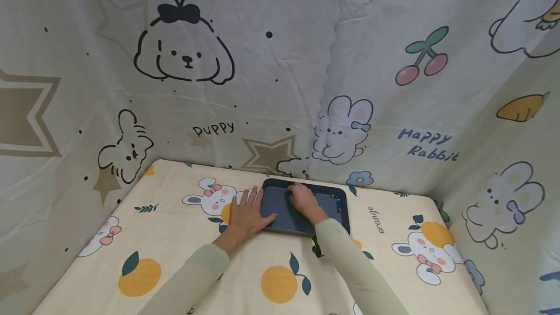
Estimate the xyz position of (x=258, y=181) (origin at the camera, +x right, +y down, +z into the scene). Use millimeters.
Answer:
(-77, 91, 745)

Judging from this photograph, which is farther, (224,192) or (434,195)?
(434,195)

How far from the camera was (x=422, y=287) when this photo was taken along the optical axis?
0.543 metres

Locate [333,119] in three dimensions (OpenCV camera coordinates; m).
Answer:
(0.146, -0.120, 0.596)

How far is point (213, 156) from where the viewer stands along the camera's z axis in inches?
29.18

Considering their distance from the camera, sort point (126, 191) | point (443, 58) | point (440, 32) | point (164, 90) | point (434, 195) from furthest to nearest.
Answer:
point (434, 195), point (126, 191), point (164, 90), point (443, 58), point (440, 32)

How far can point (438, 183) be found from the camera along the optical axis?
0.729m

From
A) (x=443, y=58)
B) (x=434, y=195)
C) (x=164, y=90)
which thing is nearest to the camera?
(x=443, y=58)

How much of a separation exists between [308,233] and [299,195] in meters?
0.122

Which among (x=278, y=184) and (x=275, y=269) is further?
(x=278, y=184)

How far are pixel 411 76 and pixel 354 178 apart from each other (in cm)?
39.5

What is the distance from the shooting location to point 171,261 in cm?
52.8

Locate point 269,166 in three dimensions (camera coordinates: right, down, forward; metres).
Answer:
(-0.038, 0.032, 0.749)

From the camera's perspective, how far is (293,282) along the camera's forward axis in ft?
1.710

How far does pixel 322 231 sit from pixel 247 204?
229 mm

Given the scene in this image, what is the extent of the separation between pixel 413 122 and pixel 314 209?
38.1 cm

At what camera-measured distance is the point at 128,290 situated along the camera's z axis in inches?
18.56

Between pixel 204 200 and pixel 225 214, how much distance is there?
0.086 m

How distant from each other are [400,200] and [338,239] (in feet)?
1.392

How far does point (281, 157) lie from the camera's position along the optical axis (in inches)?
28.05

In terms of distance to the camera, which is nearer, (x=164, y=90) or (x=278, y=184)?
(x=164, y=90)

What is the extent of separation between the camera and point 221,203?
25.95 inches

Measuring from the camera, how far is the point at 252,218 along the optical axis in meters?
0.553
